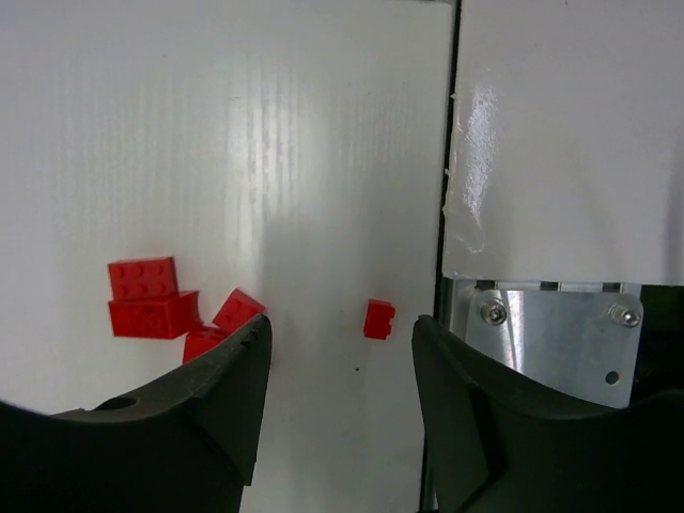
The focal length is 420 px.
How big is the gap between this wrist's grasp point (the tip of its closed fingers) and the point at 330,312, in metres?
0.038

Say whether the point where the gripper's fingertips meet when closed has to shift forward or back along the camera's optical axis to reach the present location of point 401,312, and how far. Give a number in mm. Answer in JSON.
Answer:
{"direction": "forward", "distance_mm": 39}

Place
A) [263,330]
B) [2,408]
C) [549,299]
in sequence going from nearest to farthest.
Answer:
[2,408] → [263,330] → [549,299]

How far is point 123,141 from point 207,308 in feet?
0.255

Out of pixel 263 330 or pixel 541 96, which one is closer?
pixel 263 330

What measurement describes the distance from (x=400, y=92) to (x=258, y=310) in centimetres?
10.9

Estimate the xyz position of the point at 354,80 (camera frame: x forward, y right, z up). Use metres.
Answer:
(0.172, 0.003, 0.073)

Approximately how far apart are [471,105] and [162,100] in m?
0.126

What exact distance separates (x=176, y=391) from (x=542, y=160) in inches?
6.31

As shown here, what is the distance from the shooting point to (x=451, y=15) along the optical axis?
17.0cm

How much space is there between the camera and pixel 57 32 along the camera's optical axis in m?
0.165

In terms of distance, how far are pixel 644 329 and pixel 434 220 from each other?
9.5 centimetres

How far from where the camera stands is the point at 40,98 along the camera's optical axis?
0.551 ft

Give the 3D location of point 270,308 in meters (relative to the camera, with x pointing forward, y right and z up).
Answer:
(0.185, -0.034, -0.022)

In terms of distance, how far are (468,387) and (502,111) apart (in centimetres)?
12.8

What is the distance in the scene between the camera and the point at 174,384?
0.085 metres

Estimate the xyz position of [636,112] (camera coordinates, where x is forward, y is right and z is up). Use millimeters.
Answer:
(171, 119, 60)

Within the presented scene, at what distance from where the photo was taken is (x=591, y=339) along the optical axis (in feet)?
0.549

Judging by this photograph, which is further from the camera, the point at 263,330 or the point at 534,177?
the point at 534,177

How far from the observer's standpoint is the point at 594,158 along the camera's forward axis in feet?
0.568

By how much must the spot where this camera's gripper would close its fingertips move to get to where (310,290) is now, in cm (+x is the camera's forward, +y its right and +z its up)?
(3.6, -1.4, 1.0)

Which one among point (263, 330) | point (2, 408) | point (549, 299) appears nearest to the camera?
point (2, 408)

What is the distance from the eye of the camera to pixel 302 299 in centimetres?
18.5

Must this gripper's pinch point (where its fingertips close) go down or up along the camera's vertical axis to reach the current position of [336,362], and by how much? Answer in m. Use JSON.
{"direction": "down", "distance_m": 0.023}

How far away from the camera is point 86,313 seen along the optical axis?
0.182 meters

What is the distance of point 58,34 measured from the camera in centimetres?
16.5
